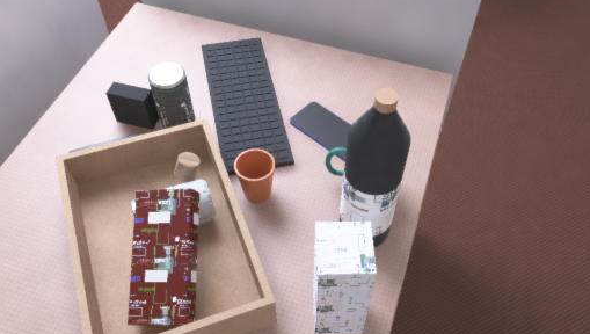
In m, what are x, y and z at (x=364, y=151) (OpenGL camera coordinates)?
(0.094, 0.021, -0.749)

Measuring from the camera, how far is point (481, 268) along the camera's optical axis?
1.674 metres

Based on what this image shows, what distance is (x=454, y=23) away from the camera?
114.5cm

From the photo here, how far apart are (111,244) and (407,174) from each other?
1.746ft

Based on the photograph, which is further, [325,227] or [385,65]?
[385,65]

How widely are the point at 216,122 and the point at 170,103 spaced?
0.099m

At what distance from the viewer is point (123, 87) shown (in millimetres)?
1060

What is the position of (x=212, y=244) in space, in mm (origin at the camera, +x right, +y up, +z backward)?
(-137, -129, -935)

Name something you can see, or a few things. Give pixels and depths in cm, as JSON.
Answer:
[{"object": "box", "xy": [132, 106], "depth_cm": 105.8}, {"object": "can", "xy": [172, 94], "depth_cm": 101.4}, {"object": "cup", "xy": [255, 168], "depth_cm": 99.1}, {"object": "bottle", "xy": [374, 165], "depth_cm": 75.5}]

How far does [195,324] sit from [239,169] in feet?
0.945

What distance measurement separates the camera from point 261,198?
0.978 metres

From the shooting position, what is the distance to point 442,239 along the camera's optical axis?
5.708ft

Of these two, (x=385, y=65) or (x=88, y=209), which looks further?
(x=385, y=65)

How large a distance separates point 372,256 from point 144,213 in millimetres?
365

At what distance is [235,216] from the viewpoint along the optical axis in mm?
883

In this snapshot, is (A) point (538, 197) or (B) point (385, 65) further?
(A) point (538, 197)

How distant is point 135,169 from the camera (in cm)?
103.4

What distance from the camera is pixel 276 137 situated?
106.3cm
